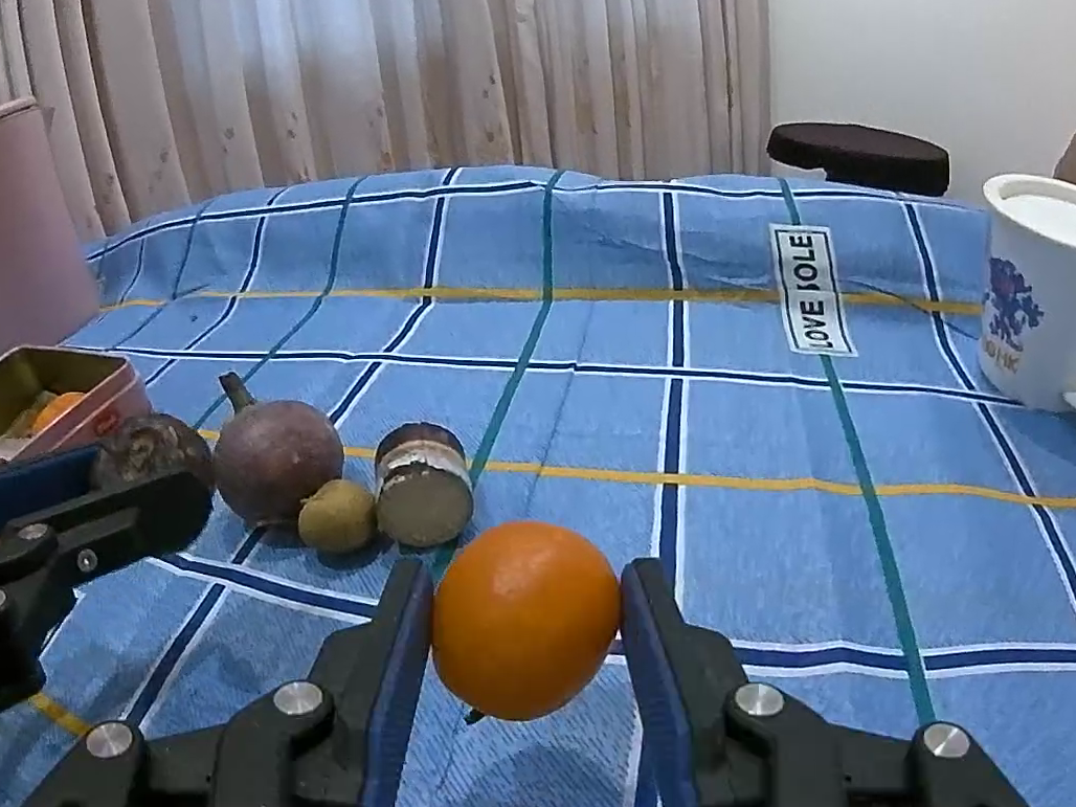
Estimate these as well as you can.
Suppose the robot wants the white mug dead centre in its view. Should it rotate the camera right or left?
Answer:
right
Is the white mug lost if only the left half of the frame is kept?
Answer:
yes
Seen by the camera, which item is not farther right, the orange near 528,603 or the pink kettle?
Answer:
the pink kettle
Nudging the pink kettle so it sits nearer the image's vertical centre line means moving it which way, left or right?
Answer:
right
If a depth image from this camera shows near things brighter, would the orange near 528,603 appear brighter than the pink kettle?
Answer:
yes
